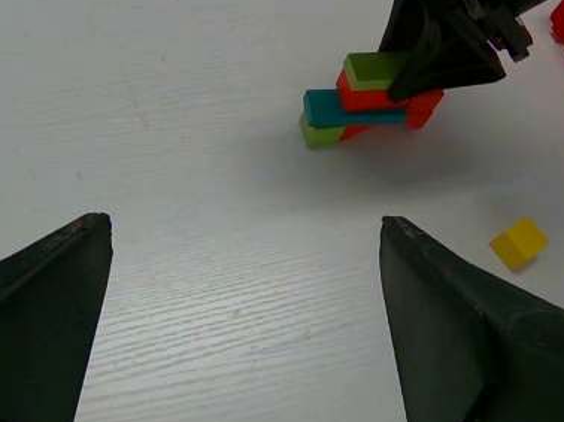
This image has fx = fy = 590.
Sweeping your eyes across from the left edge, would the yellow cube seen at (521, 242) be seen before or after the midpoint?
after

A horizontal line sweeps down the photo from the top edge. Which of the teal block seen at (326, 112) or the yellow cube seen at (521, 242) does it touch first?
the teal block

Would the yellow cube seen at (521, 242) have to move leftward in the image to sit directly above or below the teal block seen at (326, 112)?
yes

If paint floods the photo upward from the bottom, does the teal block seen at (326, 112) stay clear of it longer than the yellow cube seen at (521, 242)?
yes

